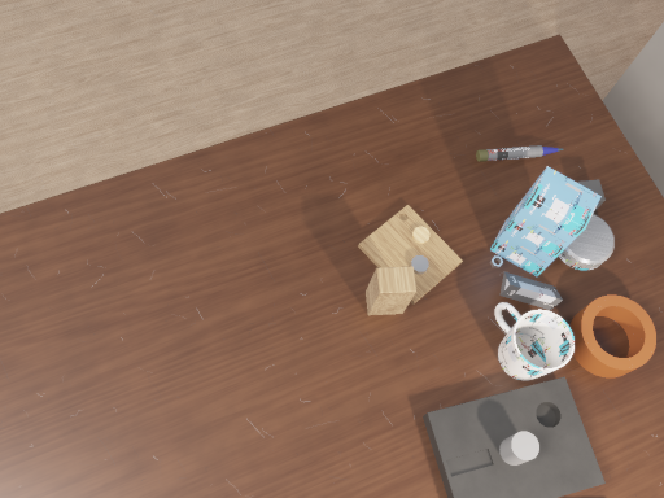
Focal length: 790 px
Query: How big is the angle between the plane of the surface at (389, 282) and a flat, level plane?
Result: roughly 0 deg
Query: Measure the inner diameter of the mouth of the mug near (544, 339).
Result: roughly 0.078 m
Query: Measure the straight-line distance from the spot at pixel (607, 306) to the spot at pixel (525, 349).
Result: roughly 0.130 m
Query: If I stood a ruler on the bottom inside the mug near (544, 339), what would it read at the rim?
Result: roughly 0.085 m
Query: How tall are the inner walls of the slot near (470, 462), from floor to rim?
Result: roughly 0.004 m
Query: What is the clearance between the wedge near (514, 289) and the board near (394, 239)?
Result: roughly 0.066 m
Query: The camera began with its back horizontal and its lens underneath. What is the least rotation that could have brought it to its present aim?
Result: roughly 23 deg
